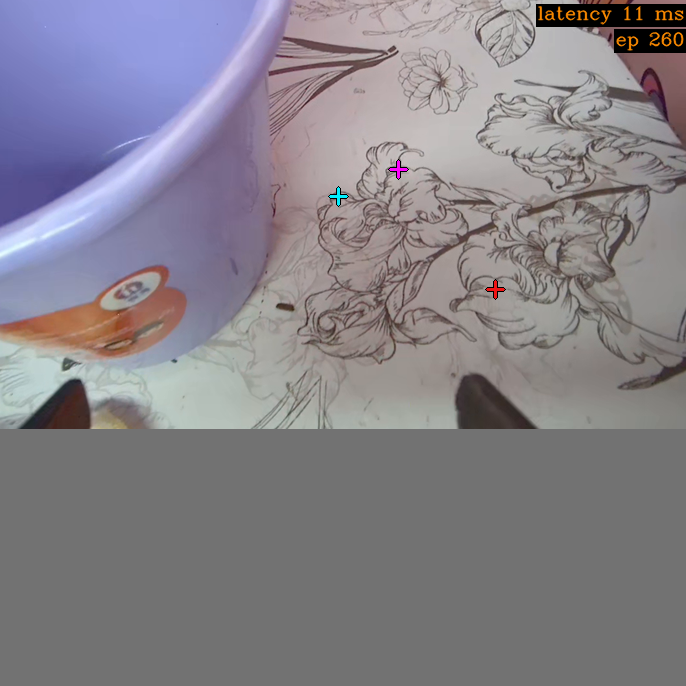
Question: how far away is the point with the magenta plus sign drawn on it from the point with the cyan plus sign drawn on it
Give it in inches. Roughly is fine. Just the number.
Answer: 2

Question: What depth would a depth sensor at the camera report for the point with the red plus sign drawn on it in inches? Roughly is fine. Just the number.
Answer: 11

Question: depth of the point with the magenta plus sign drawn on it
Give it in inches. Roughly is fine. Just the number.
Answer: 12

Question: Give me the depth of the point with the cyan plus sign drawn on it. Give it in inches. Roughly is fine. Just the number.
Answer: 12

